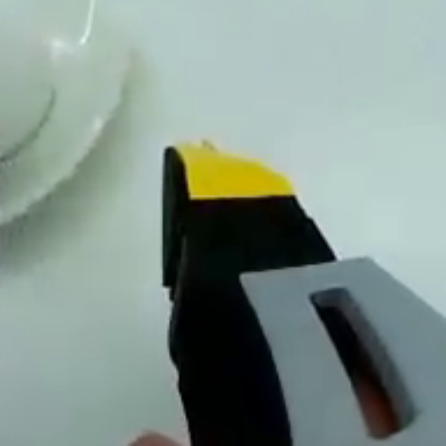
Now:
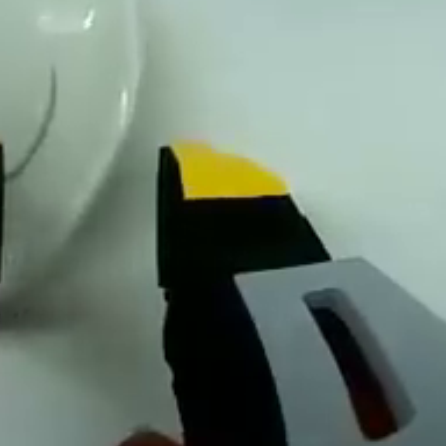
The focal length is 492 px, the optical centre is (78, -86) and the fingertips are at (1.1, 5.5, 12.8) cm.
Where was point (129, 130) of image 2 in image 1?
[92, 155]
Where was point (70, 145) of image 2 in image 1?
[40, 159]
